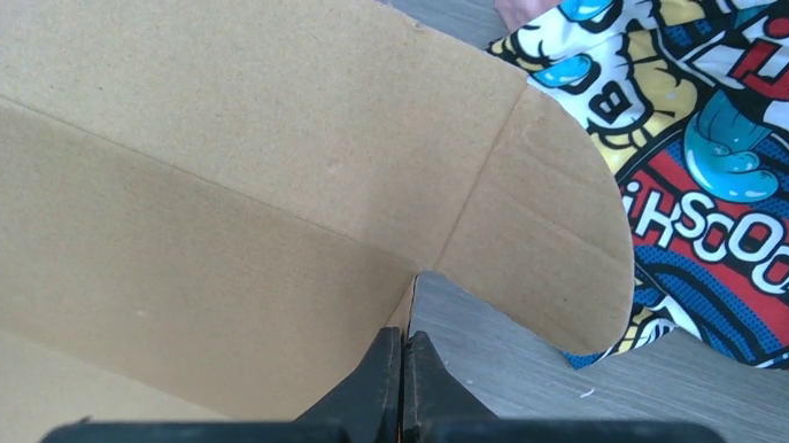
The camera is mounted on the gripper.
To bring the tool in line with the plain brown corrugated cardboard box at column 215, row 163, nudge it left.
